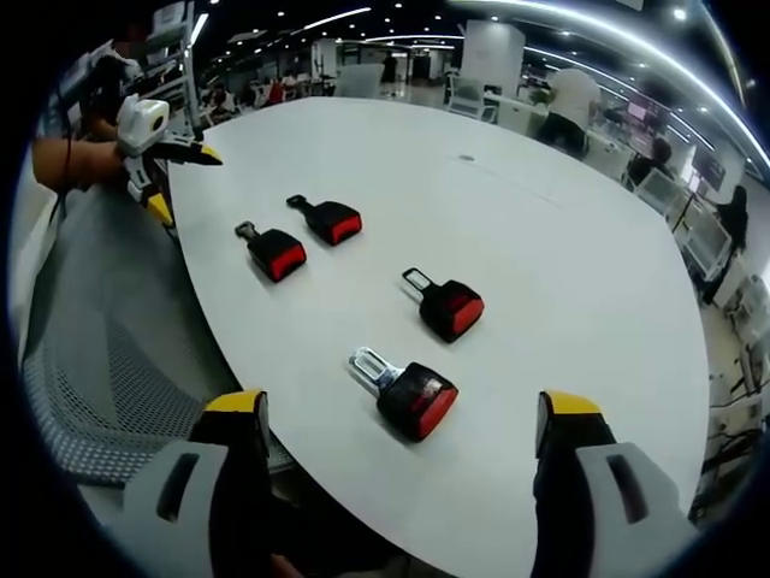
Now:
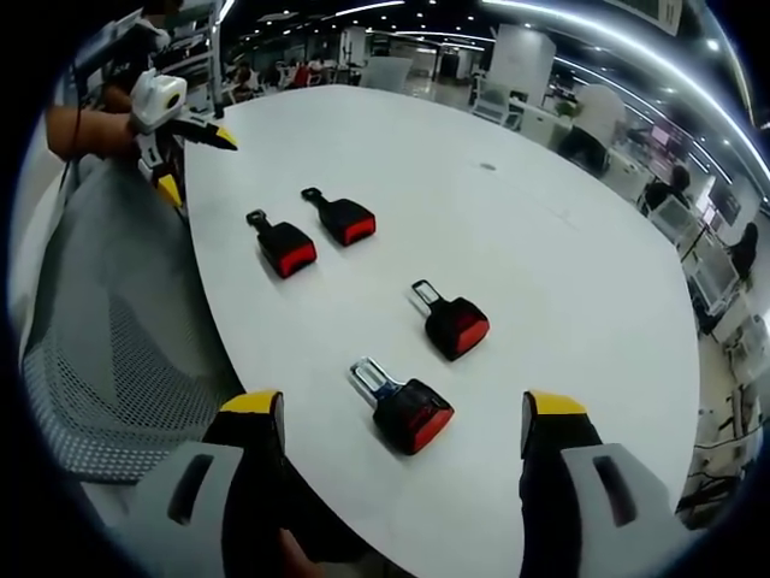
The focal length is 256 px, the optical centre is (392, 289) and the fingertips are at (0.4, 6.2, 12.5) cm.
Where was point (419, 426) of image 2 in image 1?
[423, 410]
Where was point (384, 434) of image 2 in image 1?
[389, 422]
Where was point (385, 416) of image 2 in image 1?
[389, 404]
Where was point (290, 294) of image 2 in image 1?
[283, 296]
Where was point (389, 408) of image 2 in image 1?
[391, 395]
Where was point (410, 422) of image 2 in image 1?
[414, 406]
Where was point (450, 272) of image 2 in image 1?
[439, 259]
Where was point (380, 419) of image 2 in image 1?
[384, 407]
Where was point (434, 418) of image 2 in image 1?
[438, 400]
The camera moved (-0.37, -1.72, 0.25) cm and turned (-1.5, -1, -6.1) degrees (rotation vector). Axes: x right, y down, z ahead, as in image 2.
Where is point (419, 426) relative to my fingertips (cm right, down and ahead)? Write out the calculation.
Match in image 1: (423, 410)
Lens distortion: too large to triangulate
Depth ≈ 16.3 cm
Right of the camera ≈ 1.9 cm
Down from the camera ≈ 9.8 cm
Offset = (right, down, depth) − fingertips = (1.9, 9.8, 16.3) − (0.4, 6.2, 12.5) = (1.5, 3.6, 3.8) cm
Between the fingers? no
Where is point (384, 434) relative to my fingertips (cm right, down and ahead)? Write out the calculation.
Match in image 1: (389, 422)
Lens distortion: too large to triangulate
Depth ≈ 18.1 cm
Right of the camera ≈ -0.6 cm
Down from the camera ≈ 11.6 cm
Offset = (right, down, depth) − fingertips = (-0.6, 11.6, 18.1) − (0.4, 6.2, 12.5) = (-1.0, 5.4, 5.6) cm
Between the fingers? no
